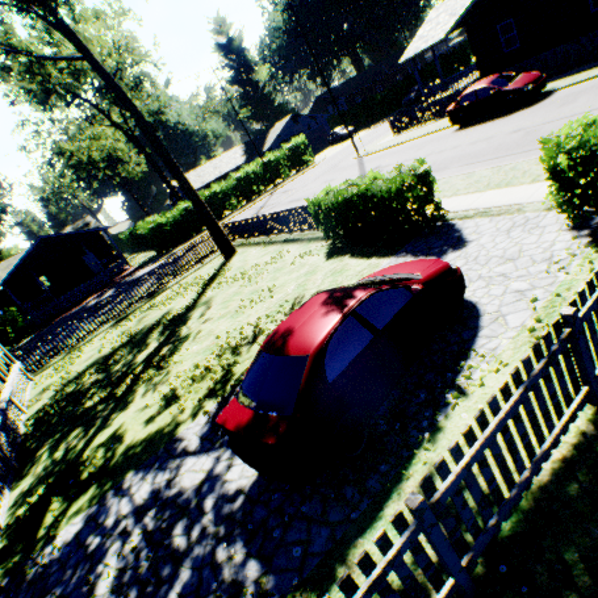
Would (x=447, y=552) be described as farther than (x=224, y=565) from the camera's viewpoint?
No

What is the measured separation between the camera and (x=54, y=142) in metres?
58.0

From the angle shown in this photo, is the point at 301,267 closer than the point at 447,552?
No

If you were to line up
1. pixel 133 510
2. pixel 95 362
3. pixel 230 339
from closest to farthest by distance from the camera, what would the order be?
pixel 133 510 < pixel 230 339 < pixel 95 362

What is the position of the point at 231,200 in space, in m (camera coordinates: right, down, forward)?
(-6.58, -9.91, 42.83)

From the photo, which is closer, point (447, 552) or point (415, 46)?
point (447, 552)

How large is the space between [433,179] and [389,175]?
5.08 ft

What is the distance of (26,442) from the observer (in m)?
13.4

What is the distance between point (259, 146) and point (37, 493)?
55.2 metres

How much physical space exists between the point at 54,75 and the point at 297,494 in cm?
5234

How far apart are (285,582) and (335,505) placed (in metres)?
1.00

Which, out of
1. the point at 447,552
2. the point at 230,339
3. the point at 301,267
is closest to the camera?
the point at 447,552

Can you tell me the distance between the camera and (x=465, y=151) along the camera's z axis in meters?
17.2

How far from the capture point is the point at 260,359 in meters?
6.32

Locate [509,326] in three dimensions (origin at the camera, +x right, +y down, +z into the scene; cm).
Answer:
(332, 43, 640)

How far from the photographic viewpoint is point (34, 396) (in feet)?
59.0

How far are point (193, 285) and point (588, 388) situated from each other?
18.7 meters

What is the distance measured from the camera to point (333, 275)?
1247 cm

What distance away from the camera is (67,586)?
6.60m

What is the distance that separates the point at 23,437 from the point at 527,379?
50.6 ft

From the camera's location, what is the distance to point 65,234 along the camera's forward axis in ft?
138

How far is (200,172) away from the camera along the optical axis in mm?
58853

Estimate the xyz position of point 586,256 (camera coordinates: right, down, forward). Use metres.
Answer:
(4.91, -0.72, 6.83)
